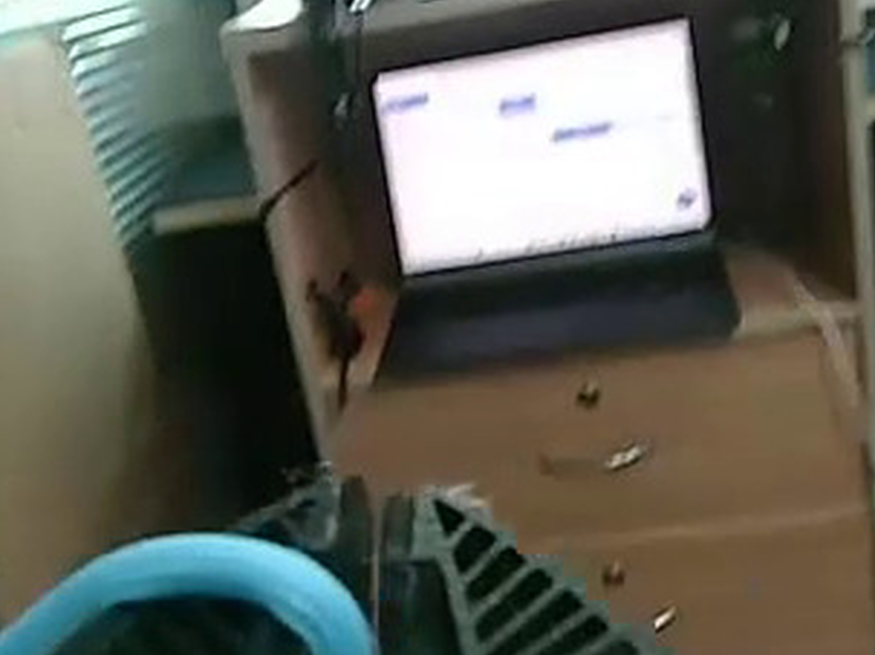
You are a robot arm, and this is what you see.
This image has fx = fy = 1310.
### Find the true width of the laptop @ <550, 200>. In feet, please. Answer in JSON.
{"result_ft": 1.0}

